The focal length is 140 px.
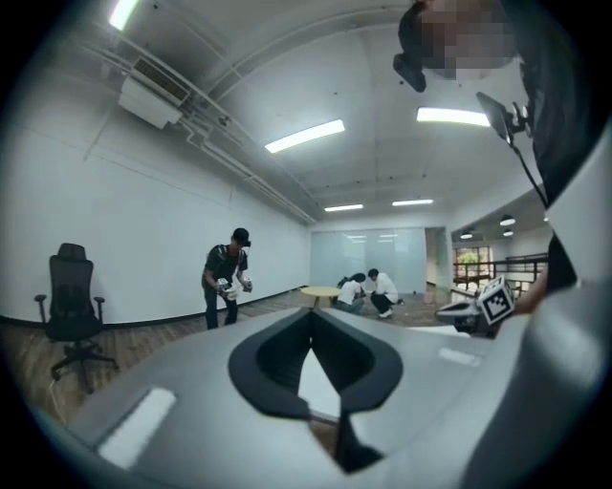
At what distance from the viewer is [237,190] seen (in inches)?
104.38

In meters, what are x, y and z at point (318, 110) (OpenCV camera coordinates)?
(0.222, -2.089, 1.837)

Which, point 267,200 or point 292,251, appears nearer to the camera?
point 267,200

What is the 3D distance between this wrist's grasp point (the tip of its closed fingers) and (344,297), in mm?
2452

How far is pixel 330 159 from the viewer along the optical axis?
3.059 m

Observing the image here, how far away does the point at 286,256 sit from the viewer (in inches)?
158.15

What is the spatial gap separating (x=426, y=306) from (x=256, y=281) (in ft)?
12.470

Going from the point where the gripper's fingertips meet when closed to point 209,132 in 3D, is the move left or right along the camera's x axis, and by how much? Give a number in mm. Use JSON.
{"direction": "left", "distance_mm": 1365}

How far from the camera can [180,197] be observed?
1.682m

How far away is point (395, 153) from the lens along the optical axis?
8.580 ft

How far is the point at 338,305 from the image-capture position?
7.791 feet

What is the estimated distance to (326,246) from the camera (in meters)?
4.969

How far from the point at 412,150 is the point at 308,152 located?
2302mm

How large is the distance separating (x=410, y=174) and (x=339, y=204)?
7.775ft

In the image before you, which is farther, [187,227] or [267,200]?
[267,200]

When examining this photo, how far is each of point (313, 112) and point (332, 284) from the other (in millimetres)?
4572

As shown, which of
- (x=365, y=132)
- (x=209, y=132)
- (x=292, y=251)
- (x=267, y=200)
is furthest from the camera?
(x=292, y=251)

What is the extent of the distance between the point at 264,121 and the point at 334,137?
1318mm

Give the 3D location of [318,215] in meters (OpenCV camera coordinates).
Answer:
(0.511, -0.958, 5.265)

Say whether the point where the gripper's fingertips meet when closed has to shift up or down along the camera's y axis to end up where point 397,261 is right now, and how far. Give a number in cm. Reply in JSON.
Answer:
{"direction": "down", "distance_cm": 56.0}

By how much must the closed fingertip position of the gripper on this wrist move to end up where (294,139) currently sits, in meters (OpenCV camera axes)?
(-0.151, -1.392, 1.572)

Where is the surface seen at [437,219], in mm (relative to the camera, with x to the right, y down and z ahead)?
(4176, -700, 3617)

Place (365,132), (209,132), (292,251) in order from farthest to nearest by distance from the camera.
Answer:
1. (292,251)
2. (365,132)
3. (209,132)

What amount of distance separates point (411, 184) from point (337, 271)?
3476 millimetres

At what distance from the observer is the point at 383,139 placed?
2.327 meters

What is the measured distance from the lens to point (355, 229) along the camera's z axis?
4669mm

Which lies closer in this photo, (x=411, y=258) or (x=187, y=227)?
(x=187, y=227)
